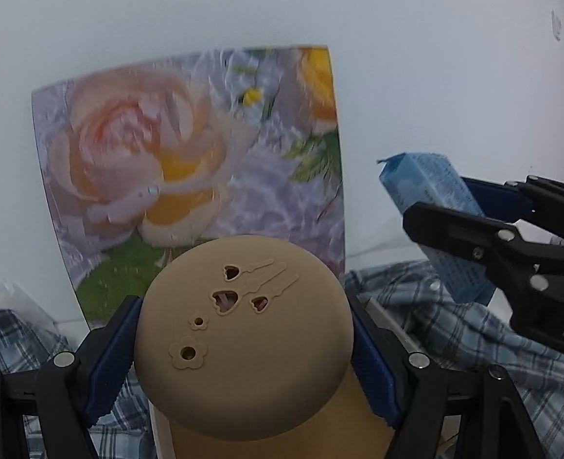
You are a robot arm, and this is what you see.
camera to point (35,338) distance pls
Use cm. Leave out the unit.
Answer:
23.1
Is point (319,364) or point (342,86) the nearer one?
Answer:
point (319,364)
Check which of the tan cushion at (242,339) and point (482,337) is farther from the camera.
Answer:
point (482,337)
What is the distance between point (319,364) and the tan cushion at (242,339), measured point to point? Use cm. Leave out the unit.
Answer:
2.5
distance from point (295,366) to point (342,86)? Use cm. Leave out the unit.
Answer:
31.7
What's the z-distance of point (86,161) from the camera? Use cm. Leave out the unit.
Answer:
21.8
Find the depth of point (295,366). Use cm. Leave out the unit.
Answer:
8.3
